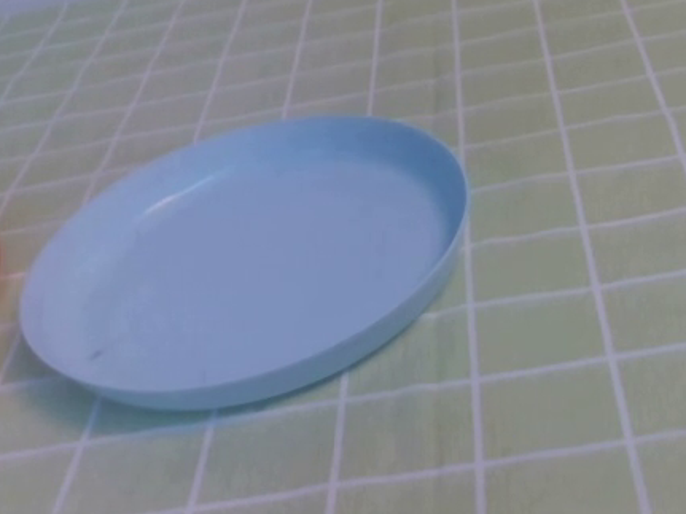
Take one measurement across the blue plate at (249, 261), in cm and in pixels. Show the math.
True size ≈ 18.0 cm
Edges: (24, 338), (467, 197)
Size in pixels = √((467 - 24)² + (338 - 197)²) = 465 px
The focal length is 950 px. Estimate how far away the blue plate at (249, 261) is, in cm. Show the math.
Distance = focal length × true size / size in pixels = 950 × 18.0 / 465 = 36.8 cm
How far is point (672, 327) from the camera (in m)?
0.339
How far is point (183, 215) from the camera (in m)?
0.436
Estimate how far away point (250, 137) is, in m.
0.459
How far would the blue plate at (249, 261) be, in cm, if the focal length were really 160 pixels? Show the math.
Distance = focal length × true size / size in pixels = 160 × 18.0 / 465 = 6.2 cm
